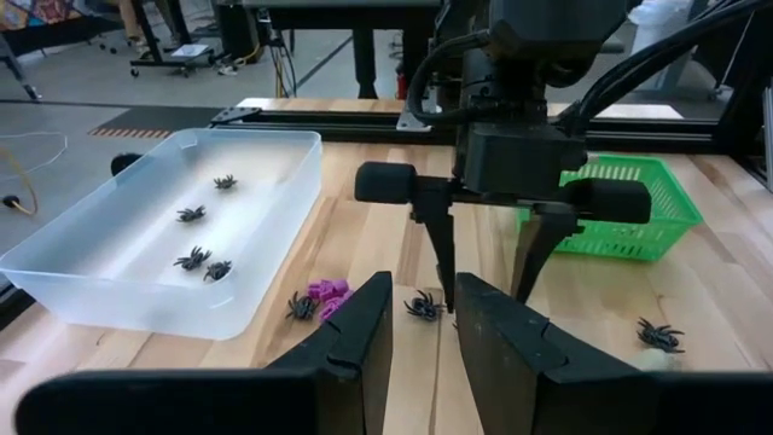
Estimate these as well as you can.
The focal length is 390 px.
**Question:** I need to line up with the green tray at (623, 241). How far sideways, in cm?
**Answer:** right 20

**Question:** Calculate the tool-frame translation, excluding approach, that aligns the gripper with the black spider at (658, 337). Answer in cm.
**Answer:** right 19, down 12

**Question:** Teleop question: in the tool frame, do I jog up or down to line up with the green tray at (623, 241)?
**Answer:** down

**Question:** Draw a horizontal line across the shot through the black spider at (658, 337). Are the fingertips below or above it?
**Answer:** above

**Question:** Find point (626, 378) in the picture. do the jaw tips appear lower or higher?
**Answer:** higher

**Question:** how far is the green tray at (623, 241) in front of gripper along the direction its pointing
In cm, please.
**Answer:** 22

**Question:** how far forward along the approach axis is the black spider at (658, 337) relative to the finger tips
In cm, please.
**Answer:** 14

